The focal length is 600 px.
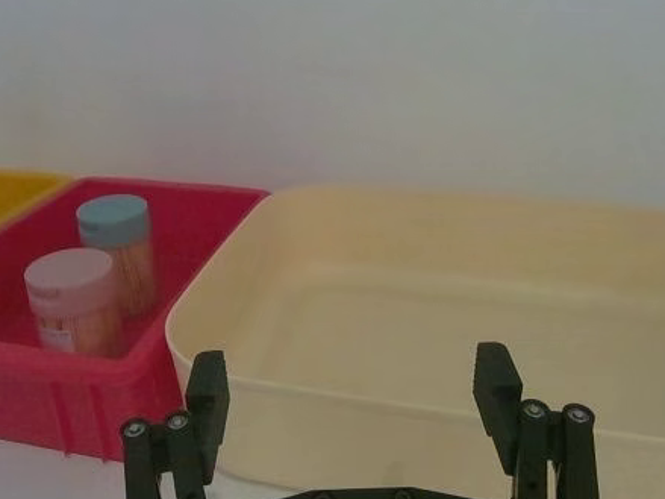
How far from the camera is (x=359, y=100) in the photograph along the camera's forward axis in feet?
1.681

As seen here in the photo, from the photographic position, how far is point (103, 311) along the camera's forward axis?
35.0 cm

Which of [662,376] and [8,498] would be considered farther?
[662,376]

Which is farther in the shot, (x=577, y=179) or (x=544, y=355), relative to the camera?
(x=577, y=179)

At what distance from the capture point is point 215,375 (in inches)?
6.14

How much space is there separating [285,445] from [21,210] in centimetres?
30.5

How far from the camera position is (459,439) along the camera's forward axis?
25.0 cm

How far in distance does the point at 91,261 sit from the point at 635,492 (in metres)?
0.306

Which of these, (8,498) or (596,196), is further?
(596,196)

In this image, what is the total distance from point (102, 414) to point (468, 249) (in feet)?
1.008

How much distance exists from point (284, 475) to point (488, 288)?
0.840 ft

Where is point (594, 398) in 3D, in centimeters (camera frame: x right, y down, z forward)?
(16.4, 9.3, 37.8)

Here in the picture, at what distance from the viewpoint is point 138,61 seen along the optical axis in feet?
1.743

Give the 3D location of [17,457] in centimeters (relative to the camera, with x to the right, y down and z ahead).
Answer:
(-17.4, 11.5, 32.9)

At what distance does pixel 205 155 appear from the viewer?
56.0cm

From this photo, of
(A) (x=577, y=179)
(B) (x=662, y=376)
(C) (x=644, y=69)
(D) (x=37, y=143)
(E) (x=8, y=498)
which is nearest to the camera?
(E) (x=8, y=498)

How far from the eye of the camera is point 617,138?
489 mm

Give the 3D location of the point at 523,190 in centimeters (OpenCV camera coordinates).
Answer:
(16.6, -5.1, 52.0)

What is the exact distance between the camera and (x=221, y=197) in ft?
1.624

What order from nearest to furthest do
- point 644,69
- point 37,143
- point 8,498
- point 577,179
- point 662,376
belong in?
point 8,498 < point 662,376 < point 644,69 < point 577,179 < point 37,143

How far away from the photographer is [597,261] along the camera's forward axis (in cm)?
47.4

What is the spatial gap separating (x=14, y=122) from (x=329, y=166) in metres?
0.319

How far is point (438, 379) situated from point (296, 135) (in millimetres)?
256
